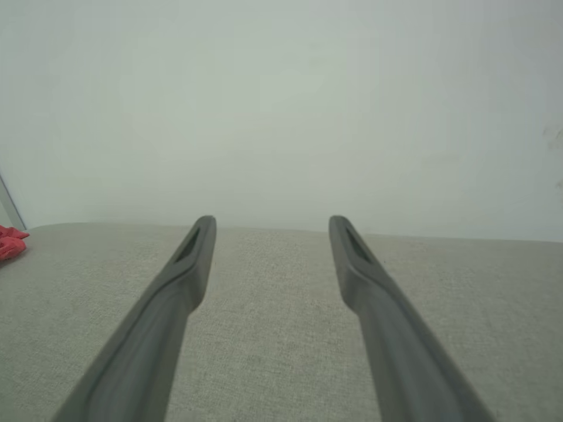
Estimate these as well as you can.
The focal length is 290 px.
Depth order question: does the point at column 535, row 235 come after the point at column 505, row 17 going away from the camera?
Yep.
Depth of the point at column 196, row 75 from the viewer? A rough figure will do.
59cm.
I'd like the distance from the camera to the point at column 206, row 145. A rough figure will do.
65cm.
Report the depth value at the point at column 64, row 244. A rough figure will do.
49cm.
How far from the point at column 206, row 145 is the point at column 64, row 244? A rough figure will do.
34cm.
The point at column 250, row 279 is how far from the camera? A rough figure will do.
35cm.
